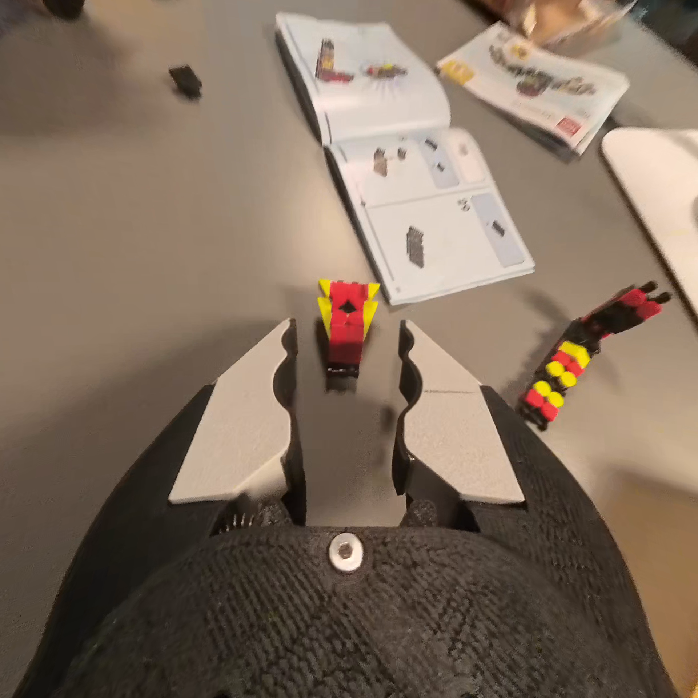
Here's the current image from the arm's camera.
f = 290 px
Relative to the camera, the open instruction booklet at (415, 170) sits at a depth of 197 millimetres.
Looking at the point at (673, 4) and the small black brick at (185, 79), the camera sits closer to the small black brick at (185, 79).
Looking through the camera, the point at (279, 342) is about 114 millimetres away.
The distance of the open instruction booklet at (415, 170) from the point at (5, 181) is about 246 millimetres.
